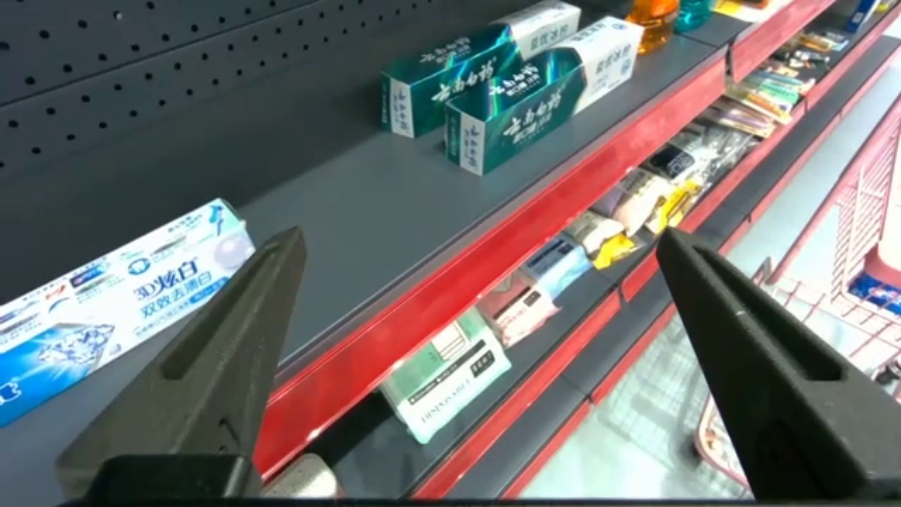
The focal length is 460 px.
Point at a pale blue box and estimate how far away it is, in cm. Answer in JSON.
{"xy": [120, 299], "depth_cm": 24.9}
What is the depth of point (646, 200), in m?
0.856
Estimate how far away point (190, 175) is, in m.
0.387
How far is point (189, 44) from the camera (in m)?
0.431
